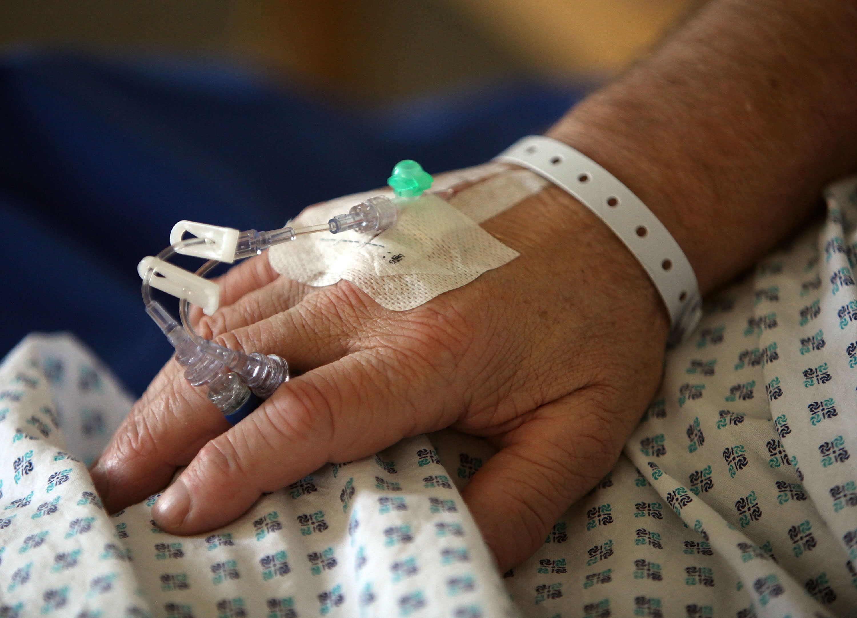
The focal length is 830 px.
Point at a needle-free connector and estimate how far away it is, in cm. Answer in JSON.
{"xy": [367, 217], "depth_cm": 22.1}
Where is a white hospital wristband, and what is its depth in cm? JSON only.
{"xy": [620, 221], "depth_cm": 24.1}
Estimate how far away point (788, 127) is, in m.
0.260
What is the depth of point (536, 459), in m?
0.206
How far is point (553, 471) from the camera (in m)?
0.206
